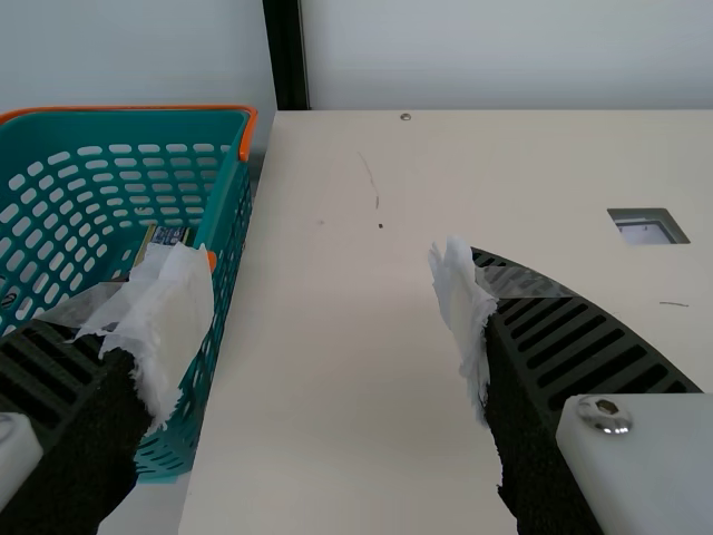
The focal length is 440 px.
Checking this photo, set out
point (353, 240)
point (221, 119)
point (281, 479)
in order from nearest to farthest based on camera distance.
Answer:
1. point (281, 479)
2. point (353, 240)
3. point (221, 119)

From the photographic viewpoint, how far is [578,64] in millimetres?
559

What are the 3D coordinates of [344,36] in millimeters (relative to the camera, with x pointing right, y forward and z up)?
(-15, 543, 282)

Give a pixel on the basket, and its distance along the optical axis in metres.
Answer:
(233, 201), 0.373 metres

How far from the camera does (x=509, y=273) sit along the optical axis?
10.5 centimetres

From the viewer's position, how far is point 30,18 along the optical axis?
535 millimetres

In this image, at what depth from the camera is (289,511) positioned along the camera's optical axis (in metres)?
0.264

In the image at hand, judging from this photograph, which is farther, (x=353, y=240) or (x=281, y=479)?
(x=353, y=240)

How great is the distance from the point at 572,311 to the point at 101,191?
1.915 feet

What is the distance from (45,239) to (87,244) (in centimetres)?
5.8

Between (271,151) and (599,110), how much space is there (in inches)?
16.66

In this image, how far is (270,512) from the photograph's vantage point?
0.864 ft

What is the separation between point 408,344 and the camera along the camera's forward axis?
0.337 metres

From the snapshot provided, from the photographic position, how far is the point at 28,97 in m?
0.607

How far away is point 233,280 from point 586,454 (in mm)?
345

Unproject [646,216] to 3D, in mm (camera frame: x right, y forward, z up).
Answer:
(290, 430, 44)

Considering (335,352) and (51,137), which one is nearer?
(335,352)

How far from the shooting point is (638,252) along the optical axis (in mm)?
399
